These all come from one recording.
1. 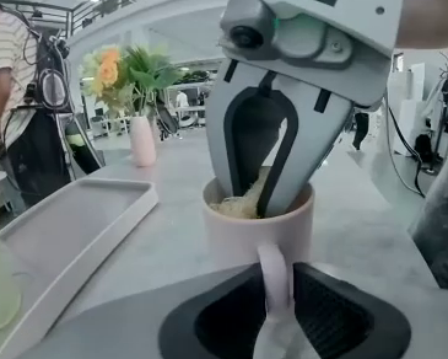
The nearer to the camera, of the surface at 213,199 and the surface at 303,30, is the surface at 303,30.
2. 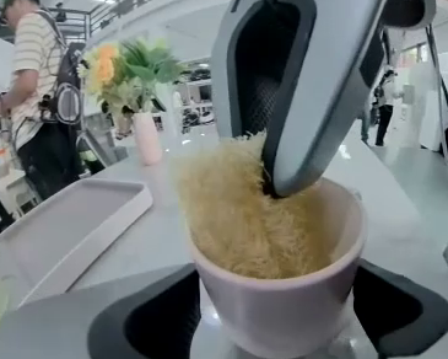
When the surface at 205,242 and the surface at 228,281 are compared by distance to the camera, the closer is the surface at 228,281.
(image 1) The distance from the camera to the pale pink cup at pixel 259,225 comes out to 4 inches.
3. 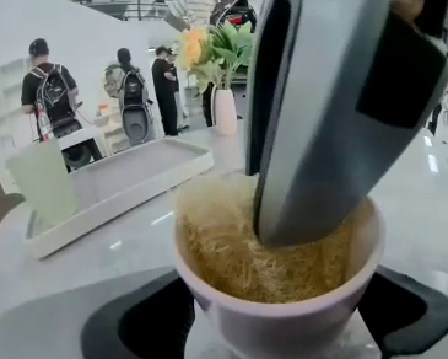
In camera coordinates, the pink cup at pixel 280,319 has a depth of 2 inches.
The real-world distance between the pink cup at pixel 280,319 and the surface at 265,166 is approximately 2 inches.
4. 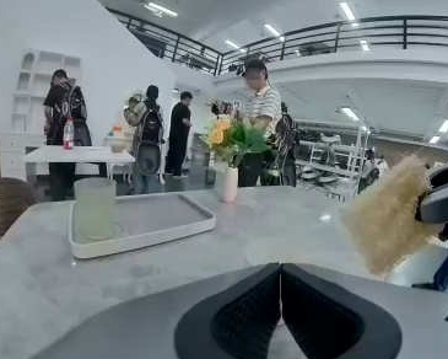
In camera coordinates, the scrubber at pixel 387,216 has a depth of 4 inches.
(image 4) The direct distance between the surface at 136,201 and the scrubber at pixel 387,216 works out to 23 inches.
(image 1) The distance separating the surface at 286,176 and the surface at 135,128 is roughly 17 inches.
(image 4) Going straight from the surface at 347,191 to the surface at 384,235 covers 130 inches.
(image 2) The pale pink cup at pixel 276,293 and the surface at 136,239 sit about 9 inches from each other.
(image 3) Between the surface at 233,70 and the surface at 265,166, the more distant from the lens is the surface at 233,70.
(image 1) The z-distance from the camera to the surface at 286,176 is 5 inches.
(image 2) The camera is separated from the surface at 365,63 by 2 inches.
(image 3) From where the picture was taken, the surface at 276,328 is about 2 inches away.
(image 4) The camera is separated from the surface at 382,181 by 5 inches.
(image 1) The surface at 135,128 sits 18 inches from the camera.
